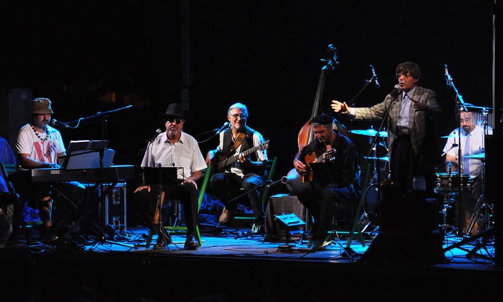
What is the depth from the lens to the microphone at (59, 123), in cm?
1368.0
